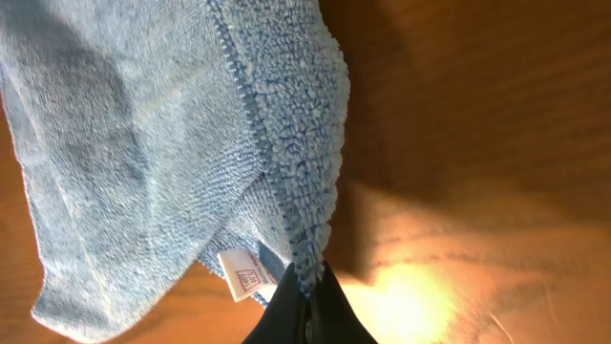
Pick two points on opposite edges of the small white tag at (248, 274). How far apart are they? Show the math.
Physical size ≈ 1.6 cm
Opposite edges: (227, 282), (264, 269)
Apparent size = √((264 - 227)² + (282 - 269)²) = 39 px
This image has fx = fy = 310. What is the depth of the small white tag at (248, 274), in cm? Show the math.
Distance from the camera = focal length × physical size / apparent size = 310 × 1.6 / 39 = 12.7 cm
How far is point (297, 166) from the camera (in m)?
0.098
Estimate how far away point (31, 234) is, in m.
0.220
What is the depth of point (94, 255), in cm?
17.6
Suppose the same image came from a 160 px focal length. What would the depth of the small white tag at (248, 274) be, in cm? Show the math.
Distance from the camera = focal length × physical size / apparent size = 160 × 1.6 / 39 = 6.6 cm
